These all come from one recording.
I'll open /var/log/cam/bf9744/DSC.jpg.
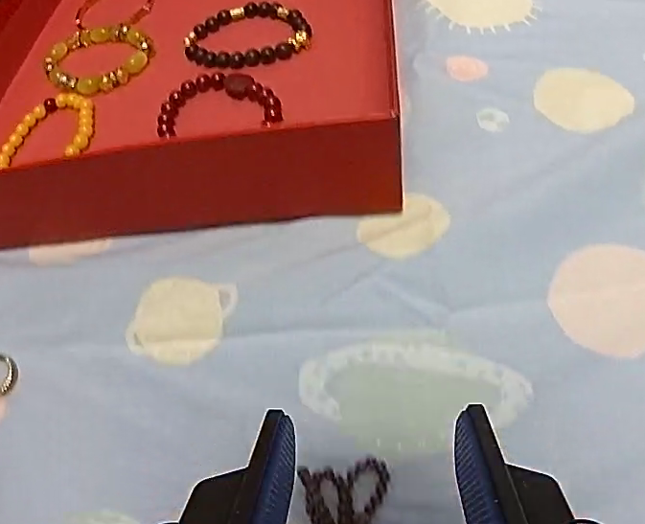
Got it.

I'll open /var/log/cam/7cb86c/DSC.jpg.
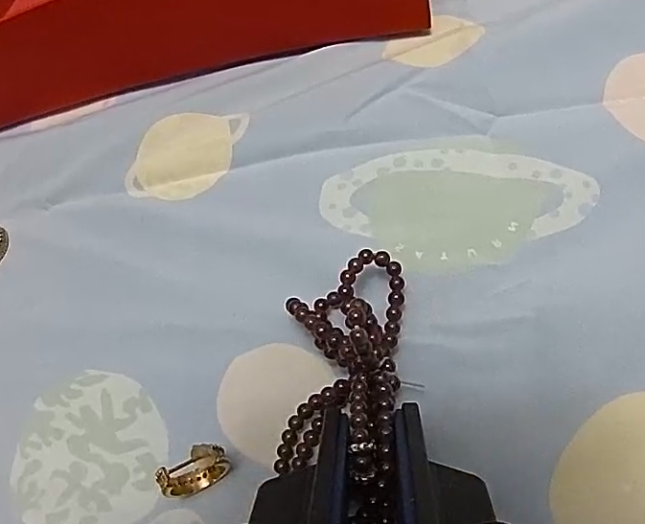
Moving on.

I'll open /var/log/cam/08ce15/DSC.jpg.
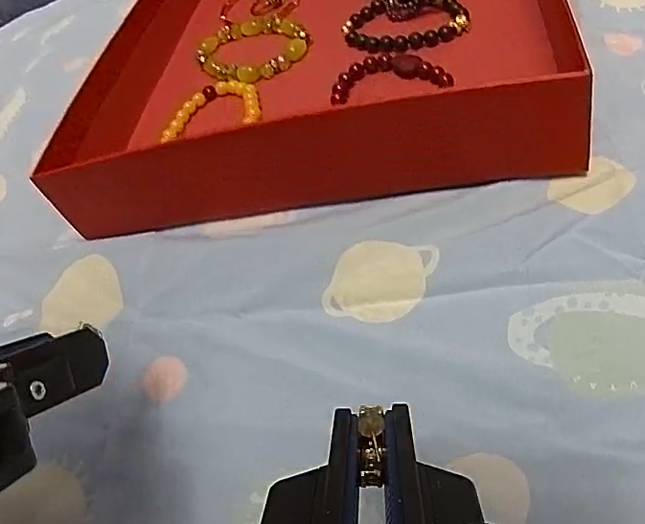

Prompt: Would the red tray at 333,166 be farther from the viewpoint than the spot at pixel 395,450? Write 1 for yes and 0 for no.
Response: 1

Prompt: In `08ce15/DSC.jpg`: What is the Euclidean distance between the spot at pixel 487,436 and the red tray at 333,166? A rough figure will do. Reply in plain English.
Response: A straight line from the spot at pixel 487,436 to the red tray at 333,166 would be 115 millimetres long.

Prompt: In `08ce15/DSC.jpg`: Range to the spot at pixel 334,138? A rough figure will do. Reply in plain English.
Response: Relative to the camera, the spot at pixel 334,138 sits at a depth of 213 millimetres.

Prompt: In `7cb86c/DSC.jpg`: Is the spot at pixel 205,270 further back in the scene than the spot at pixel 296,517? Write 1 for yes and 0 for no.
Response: 1

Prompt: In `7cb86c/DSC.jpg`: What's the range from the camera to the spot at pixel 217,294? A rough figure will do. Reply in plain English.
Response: Along the camera's viewing axis, the spot at pixel 217,294 is 157 millimetres out.

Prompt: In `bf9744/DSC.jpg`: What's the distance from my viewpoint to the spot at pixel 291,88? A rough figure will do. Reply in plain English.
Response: The spot at pixel 291,88 lies at roughly 273 millimetres from the camera.

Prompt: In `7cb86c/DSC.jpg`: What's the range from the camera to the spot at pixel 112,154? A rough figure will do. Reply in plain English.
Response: Relative to the camera, the spot at pixel 112,154 sits at a depth of 195 millimetres.

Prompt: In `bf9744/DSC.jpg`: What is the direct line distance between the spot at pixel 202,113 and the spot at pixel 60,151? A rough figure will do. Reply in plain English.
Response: The distance from the spot at pixel 202,113 to the spot at pixel 60,151 is 77 millimetres.

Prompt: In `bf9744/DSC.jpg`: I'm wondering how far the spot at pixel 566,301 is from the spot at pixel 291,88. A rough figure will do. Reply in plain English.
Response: A straight line from the spot at pixel 291,88 to the spot at pixel 566,301 would be 159 millimetres long.

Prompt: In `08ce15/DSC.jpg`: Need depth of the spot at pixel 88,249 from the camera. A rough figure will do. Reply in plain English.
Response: The spot at pixel 88,249 is at a depth of 285 millimetres.

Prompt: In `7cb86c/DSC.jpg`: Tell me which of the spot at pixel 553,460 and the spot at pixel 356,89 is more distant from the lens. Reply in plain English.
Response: When the spot at pixel 553,460 and the spot at pixel 356,89 are compared by camera distance, the farther is the spot at pixel 356,89.

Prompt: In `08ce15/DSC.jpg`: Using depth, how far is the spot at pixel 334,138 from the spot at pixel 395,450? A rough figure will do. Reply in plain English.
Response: As the crow flies, the spot at pixel 334,138 to the spot at pixel 395,450 is 136 millimetres.

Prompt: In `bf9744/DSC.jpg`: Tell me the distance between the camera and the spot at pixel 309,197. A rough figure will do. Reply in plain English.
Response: The spot at pixel 309,197 is at a depth of 216 millimetres.

